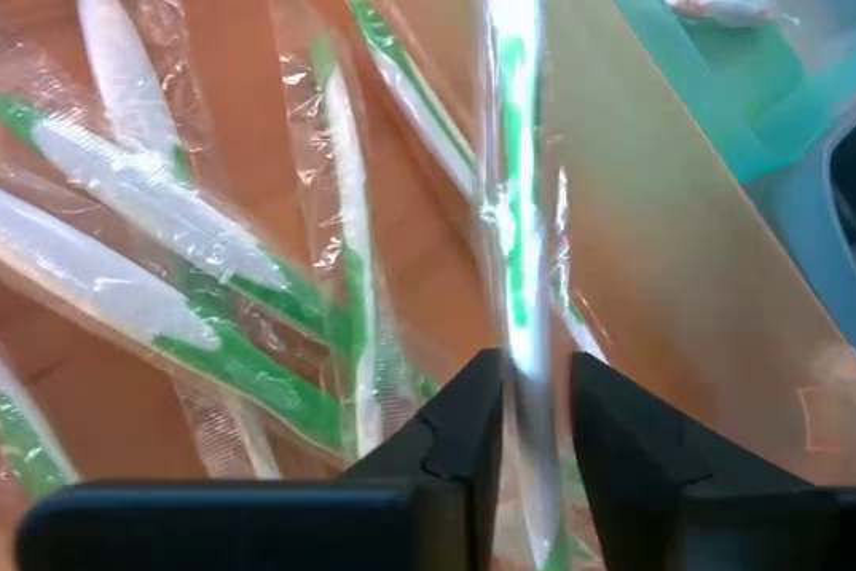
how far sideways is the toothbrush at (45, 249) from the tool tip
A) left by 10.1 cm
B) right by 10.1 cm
A
